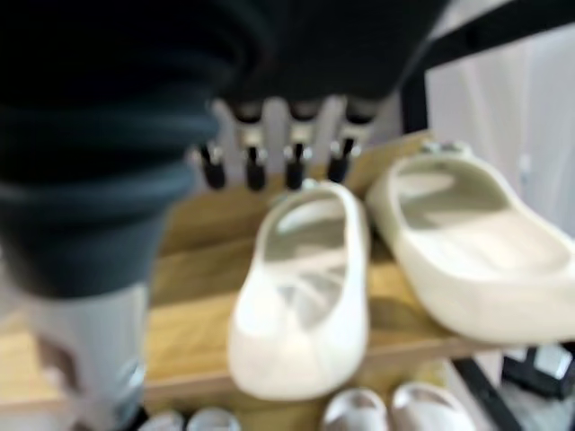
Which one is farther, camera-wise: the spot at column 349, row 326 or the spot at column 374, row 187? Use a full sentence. Depth comparison of the spot at column 349, row 326 and the spot at column 374, row 187: the farther is the spot at column 374, row 187.
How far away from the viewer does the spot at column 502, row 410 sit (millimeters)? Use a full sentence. The image puts the spot at column 502, row 410 at a depth of 262 mm.
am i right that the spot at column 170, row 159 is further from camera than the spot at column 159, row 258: nope
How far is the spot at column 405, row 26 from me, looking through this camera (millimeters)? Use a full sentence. The distance from the camera to the spot at column 405, row 26 is 68 mm.
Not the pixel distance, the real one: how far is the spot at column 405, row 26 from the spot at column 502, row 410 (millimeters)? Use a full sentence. The distance from the spot at column 405, row 26 to the spot at column 502, row 410 is 344 mm.
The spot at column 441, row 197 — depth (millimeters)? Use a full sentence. The spot at column 441, row 197 has a depth from the camera of 241 mm.
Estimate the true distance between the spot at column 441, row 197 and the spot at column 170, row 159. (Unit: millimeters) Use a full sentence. A string stretched from the spot at column 441, row 197 to the spot at column 170, row 159 would measure 244 mm.
